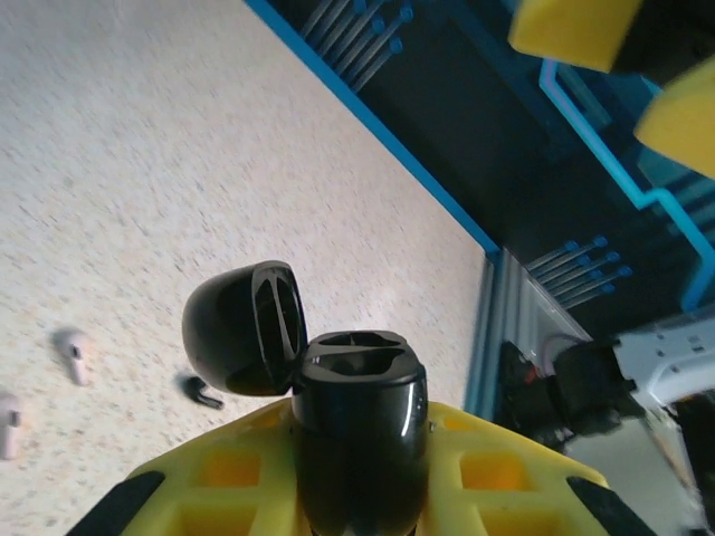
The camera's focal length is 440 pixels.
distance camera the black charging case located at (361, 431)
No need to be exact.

Approximately 6 cm

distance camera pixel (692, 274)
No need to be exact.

Approximately 69 cm

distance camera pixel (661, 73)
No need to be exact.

Approximately 17 cm

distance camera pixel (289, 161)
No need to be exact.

Approximately 49 cm

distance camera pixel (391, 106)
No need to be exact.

Approximately 68 cm

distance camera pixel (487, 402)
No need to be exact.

Approximately 51 cm

